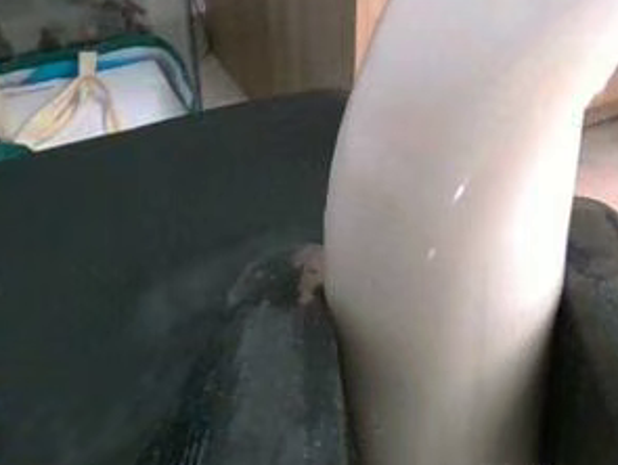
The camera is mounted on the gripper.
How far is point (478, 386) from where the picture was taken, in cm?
7.2 centimeters
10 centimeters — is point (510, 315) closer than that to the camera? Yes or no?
yes
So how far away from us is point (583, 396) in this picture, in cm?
6.6 centimeters
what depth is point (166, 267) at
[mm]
590 millimeters
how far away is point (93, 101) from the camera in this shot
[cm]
103.4 centimeters
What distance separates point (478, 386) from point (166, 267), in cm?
52.9 centimeters
